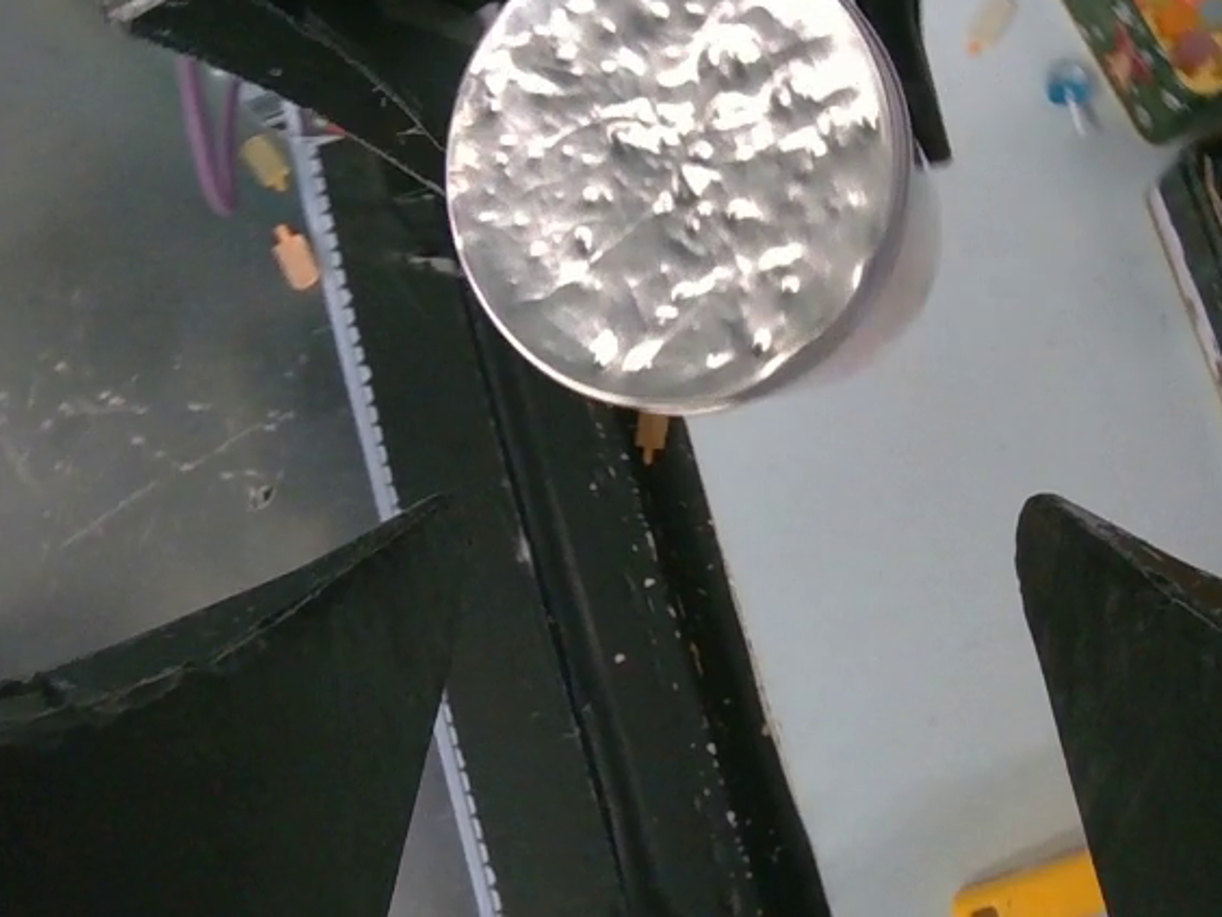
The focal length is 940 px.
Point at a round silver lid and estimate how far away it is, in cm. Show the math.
Location: (679, 146)
Edges: (484, 40), (861, 291)
Apparent size = √((861 − 484)² + (291 − 40)²) = 453 px
True size ≈ 8.1 cm
Distance = focal length × true size / apparent size = 940 × 8.1 / 453 = 16.8 cm
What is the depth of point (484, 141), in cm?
16.7
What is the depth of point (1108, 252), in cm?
47.0
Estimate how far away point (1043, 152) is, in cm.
48.0
